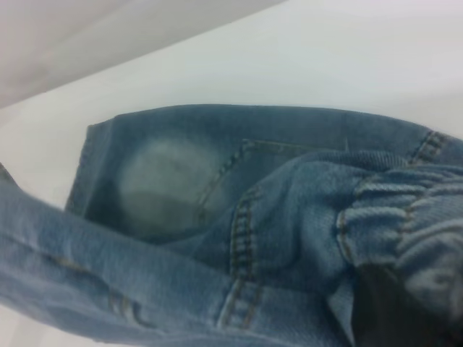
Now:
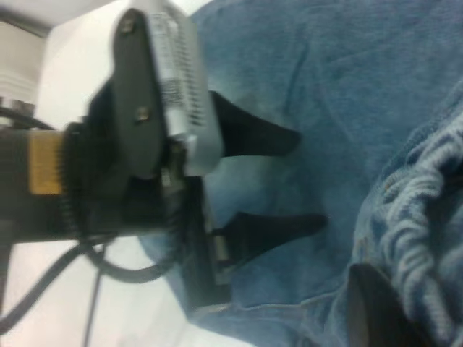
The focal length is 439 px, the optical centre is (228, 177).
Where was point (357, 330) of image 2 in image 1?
on the gripper
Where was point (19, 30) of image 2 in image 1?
out of view
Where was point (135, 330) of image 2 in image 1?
out of view
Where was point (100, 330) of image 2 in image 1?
out of view
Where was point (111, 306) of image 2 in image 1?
out of view
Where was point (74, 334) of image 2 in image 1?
out of view
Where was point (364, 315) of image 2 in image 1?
on the gripper
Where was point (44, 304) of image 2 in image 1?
out of view
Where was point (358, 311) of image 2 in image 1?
on the gripper
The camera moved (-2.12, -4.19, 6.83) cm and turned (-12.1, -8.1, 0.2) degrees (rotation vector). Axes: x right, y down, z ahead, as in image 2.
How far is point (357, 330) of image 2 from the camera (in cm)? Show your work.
Same point in image 1: it moves with the camera, so can't triangulate
Depth by eye ~ 9.3 cm
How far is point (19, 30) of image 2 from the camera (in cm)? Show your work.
Same point in image 1: out of view, so can't triangulate
Depth by eye ~ 90.8 cm
